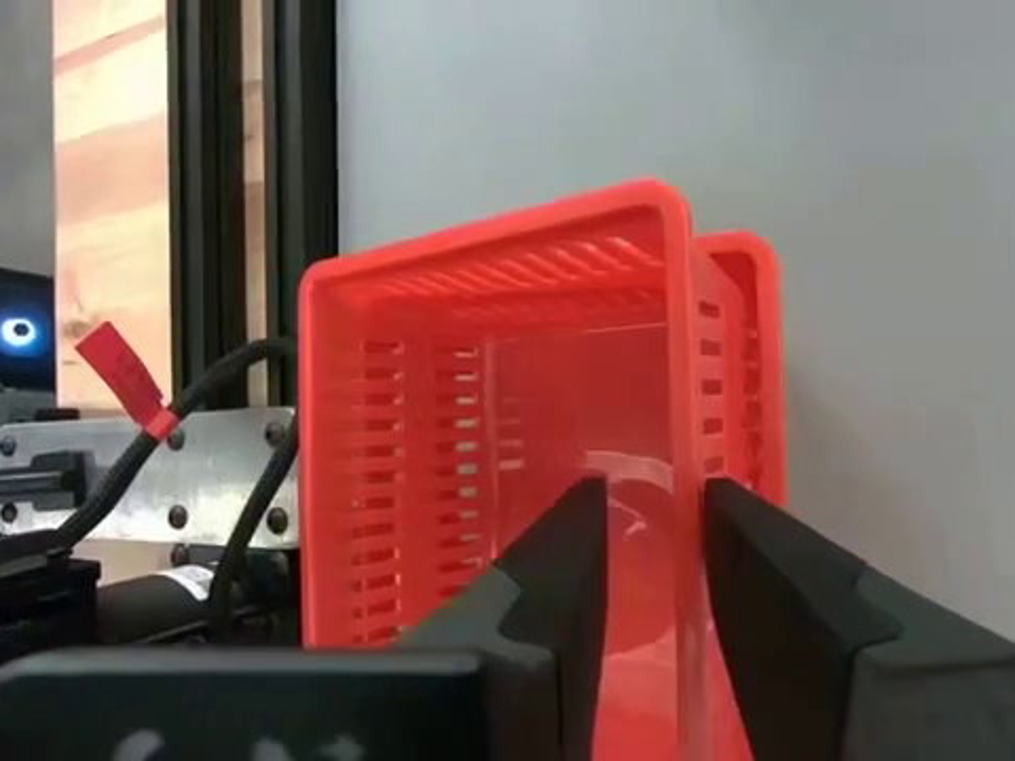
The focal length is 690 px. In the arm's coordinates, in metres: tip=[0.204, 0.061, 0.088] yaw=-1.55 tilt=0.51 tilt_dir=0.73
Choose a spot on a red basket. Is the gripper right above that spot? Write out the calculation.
Red basket: pixel (542, 341)
Spot straight below the gripper: (741, 464)
Offset right in the picture ≈ -0.050 m
Offset up in the picture ≈ 0.034 m
Picture right, in the arm's axes = (cos(yaw), sin(yaw)) = (cos(-1.55), sin(-1.55)) = (0.021, -1.000)
Picture up, in the arm's axes = (-sin(yaw), cos(yaw)) = (1.000, 0.021)
Move = offset right × picture right + offset up × picture up = -0.050 × (0.021, -1.000) + 0.034 × (1.000, 0.021) = (0.033, 0.051) m
New position = tip + move = (0.204, 0.061) + (0.033, 0.051) = (0.237, 0.112) m
Distance to move = √(0.033² + 0.051²) = 0.061 m
Lined up (within 0.02 m)? 0.061 ≥ 0.02, so no
